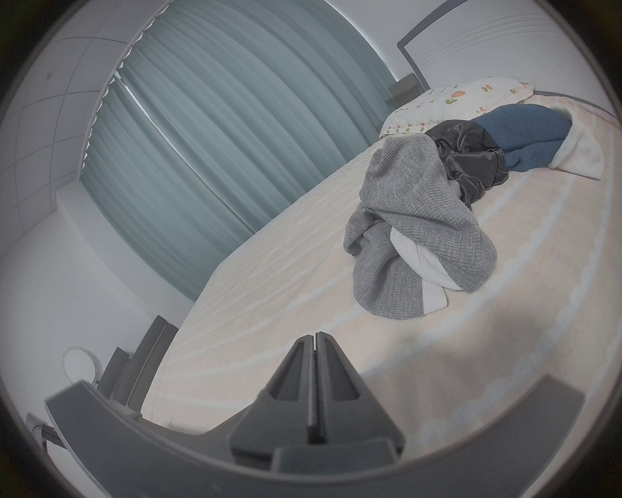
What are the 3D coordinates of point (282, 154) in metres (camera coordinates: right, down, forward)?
(-0.220, -0.727, 1.179)

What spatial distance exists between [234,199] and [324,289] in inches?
54.29

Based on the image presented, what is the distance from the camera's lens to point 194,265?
5.950ft

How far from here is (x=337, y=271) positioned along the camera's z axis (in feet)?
0.96

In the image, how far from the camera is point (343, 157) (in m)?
1.20

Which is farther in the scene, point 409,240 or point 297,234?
point 297,234

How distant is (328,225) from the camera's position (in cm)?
45.7

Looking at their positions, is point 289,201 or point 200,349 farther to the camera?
point 289,201

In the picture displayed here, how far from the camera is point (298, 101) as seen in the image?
0.97 meters

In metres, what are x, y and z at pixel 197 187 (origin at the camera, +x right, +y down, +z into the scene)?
(-1.033, -0.560, 1.306)

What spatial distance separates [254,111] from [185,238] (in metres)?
1.46

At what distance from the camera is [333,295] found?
10.07 inches

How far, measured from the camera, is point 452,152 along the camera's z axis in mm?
182

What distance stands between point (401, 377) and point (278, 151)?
1398 mm

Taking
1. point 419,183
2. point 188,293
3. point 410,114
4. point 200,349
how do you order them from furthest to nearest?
point 188,293 > point 410,114 > point 200,349 > point 419,183

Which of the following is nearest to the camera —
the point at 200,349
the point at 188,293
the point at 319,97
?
the point at 200,349

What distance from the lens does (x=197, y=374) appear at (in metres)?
0.33

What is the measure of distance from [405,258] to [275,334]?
24.2cm

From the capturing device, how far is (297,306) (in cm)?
29.4

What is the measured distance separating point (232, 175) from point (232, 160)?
0.13m

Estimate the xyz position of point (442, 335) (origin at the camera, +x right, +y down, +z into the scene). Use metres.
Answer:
(0.122, 0.080, 0.120)

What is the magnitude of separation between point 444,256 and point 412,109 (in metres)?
0.77

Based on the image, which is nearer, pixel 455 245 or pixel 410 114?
pixel 455 245
